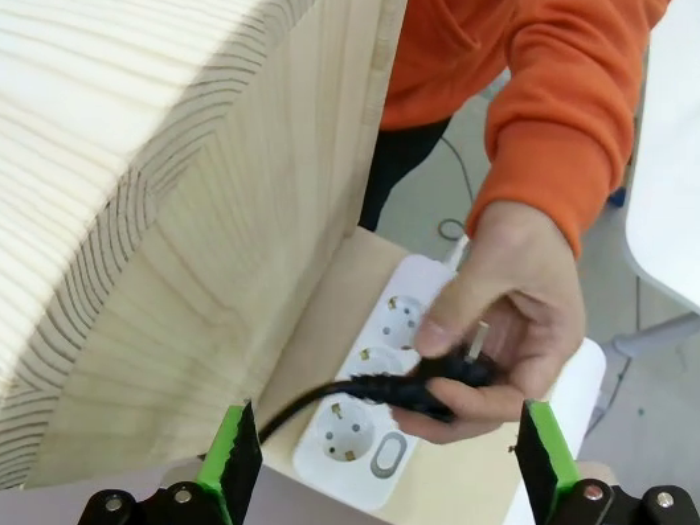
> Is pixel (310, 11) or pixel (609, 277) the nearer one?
Pixel (310, 11).
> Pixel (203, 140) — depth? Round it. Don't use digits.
Nine centimetres.
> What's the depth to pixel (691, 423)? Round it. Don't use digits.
One hundred twenty-six centimetres.
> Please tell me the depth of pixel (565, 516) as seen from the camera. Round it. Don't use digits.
Eight centimetres.
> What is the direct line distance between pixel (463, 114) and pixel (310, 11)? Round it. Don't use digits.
One hundred fifty-seven centimetres.
